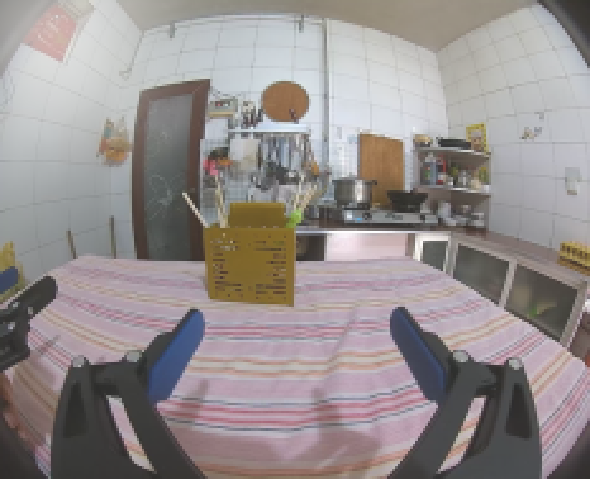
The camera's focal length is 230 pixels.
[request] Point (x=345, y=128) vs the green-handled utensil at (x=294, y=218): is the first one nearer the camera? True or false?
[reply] False
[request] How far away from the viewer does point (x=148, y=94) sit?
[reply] It's about 1.30 metres away.
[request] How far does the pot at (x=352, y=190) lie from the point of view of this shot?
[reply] It's 1.31 metres away.
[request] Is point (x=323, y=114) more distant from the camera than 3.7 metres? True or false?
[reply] False
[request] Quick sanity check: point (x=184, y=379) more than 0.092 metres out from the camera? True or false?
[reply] True
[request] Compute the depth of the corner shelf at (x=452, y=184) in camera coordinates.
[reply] It's about 1.49 metres away.
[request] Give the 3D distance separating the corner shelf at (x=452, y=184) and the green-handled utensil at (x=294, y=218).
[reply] Close to 1.77 metres.
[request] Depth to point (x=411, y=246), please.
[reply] Point (x=411, y=246) sits about 1.29 metres away.
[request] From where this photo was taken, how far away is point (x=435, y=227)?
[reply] Looks like 1.36 metres.
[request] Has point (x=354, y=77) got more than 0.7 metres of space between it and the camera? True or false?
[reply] True
